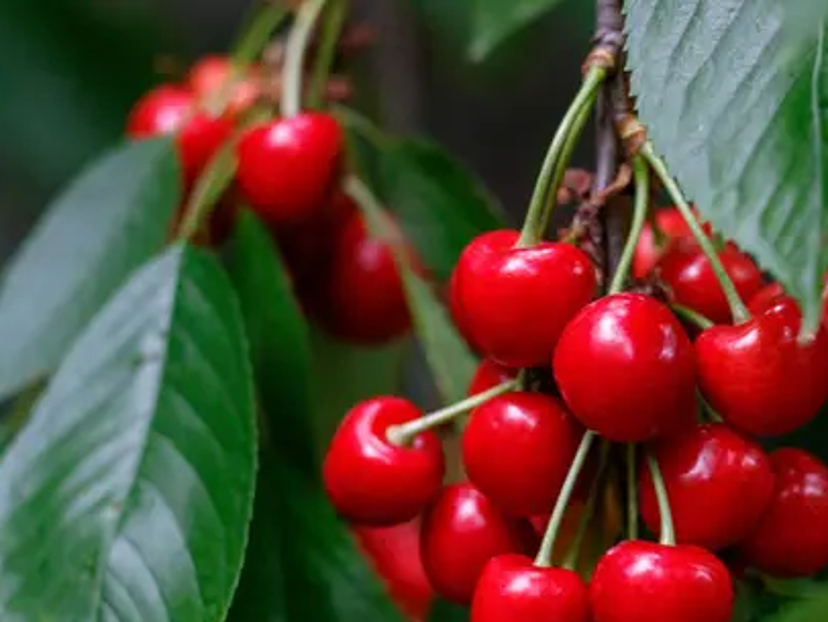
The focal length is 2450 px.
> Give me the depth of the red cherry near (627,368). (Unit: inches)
About 13.0 inches.
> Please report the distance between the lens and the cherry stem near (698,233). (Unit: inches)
About 13.6 inches.
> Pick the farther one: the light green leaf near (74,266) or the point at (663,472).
The light green leaf near (74,266).
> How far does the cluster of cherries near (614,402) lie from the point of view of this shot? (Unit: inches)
About 13.2 inches.
